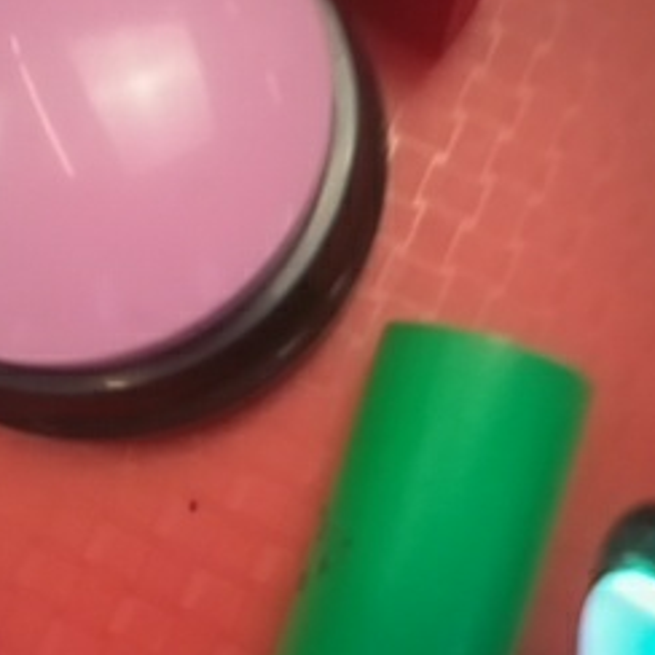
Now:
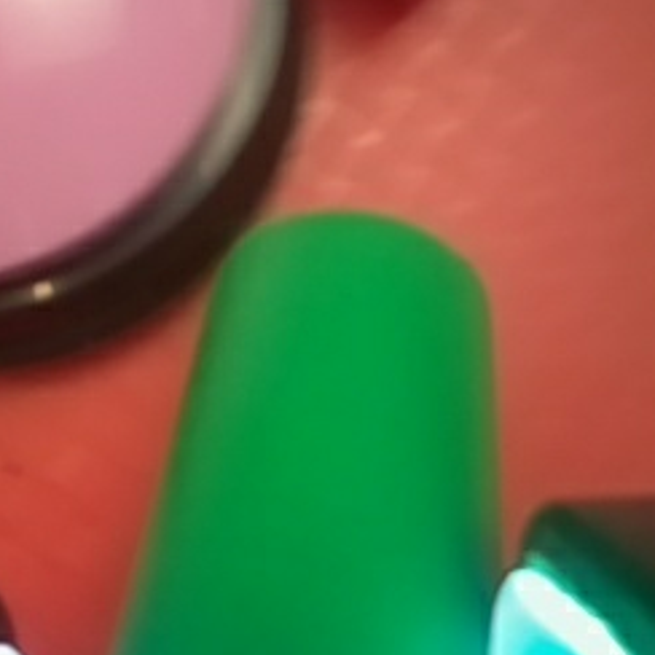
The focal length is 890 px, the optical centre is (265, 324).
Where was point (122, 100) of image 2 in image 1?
[229, 173]
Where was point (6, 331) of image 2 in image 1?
[165, 385]
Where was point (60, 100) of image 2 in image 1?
[179, 184]
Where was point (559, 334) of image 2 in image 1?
[639, 298]
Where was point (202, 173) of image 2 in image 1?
[303, 220]
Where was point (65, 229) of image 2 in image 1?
[203, 287]
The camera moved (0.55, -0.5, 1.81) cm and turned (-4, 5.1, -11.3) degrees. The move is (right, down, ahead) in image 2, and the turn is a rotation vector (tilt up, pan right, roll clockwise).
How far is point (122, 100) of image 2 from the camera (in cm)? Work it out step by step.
In image 1: (229, 173)
Lens distortion: small
Corrected for the turn = (229, 173) rotated by (4, -5.1, 11.3) degrees = (186, 95)
Disparity in x = 186 - 122 = 64 px
Pixels from centre = 186 - 265 = -79 px
Depth = (focal length * move right - pixels from centre * move ahead) / disparity = (890 * 0.55 - (-79) * 1.81) / 64 = (489.5 - (-142.99)) / 64 = 632.49 / 64 = 9.9 cm
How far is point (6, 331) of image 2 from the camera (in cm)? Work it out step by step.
In image 1: (165, 385)
Lens distortion: small
Corrected for the turn = (165, 385) rotated by (4, -5.1, 11.3) degrees = (80, 295)
Disparity in x = 80 - 6 = 74 px
Pixels from centre = 80 - 265 = -185 px
Depth = (focal length * move right - pixels from centre * move ahead) / disparity = (890 * 0.55 - (-185) * 1.81) / 74 = (489.5 - (-334.85)) / 74 = 824.35 / 74 = 11.1 cm
